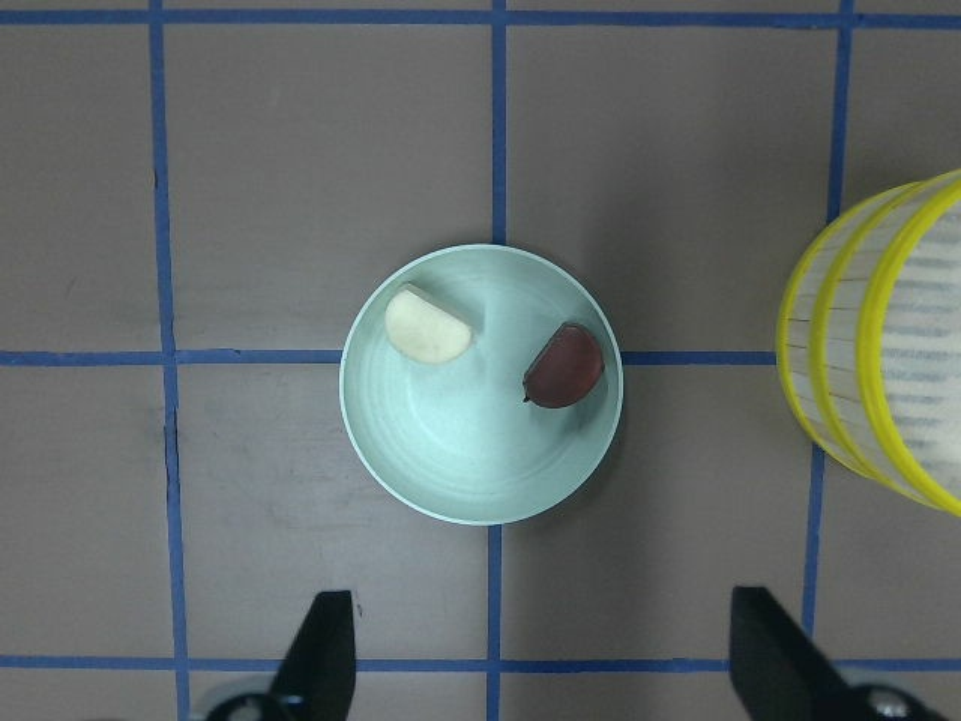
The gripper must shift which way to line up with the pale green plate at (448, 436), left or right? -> left
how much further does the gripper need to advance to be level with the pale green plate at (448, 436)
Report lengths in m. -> 0.355
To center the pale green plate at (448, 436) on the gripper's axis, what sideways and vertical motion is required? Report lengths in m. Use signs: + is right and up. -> -0.040, -0.035
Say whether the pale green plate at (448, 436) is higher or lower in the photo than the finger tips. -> higher
